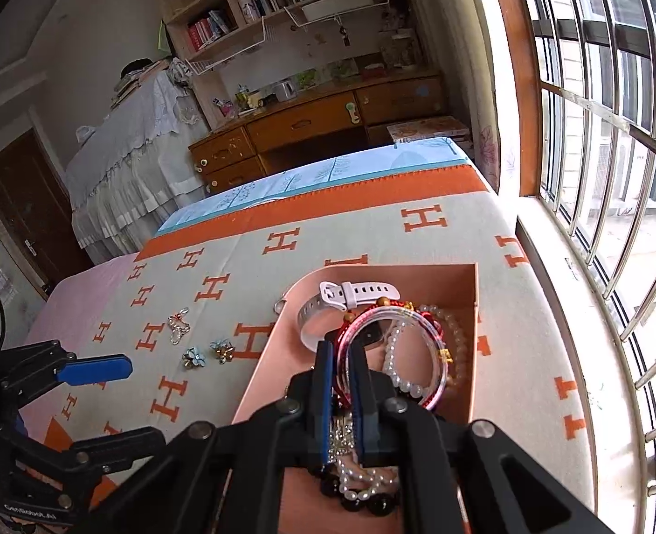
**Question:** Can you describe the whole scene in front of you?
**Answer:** I'm looking across a table or bed covered with a pale cloth that has an orange H pattern, where a pink tray holds bracelets, beads and a watch, with a few small shiny pieces lying to its left. Behind it are a wooden desk with drawers and shelves, a cloth-draped piece of furniture and a brown door. A bright window with bars is on the right.

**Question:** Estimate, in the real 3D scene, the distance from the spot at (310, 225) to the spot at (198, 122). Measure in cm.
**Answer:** 143.9 cm

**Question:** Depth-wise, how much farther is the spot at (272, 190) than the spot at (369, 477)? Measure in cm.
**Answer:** 37.8 cm

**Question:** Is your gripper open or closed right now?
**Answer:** The gripper in the middle of the view is nearly closed, with only a narrow gap between its jaws.

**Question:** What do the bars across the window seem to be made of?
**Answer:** The window bars seem to be made of metal.

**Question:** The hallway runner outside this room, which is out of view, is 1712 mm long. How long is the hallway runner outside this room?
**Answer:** The hallway runner is 1712 mm long.

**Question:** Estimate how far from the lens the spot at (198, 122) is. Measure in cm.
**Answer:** 134.8 cm

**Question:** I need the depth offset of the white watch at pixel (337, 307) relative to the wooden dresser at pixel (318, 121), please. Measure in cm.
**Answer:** -88.3 cm

